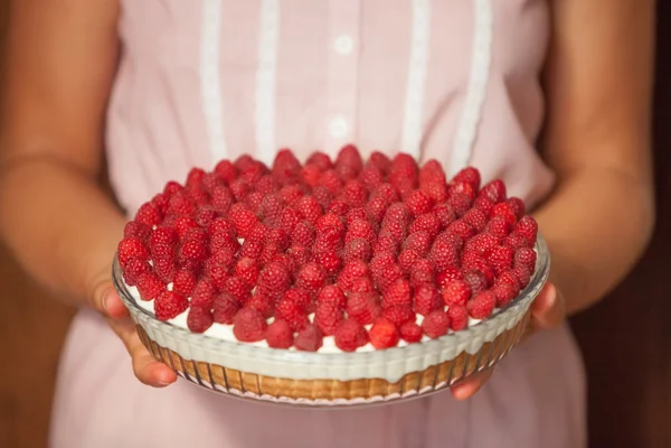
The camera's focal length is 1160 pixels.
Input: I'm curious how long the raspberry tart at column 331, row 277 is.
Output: About 27.5 centimetres.
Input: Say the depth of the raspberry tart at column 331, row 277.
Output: About 74.8 centimetres.
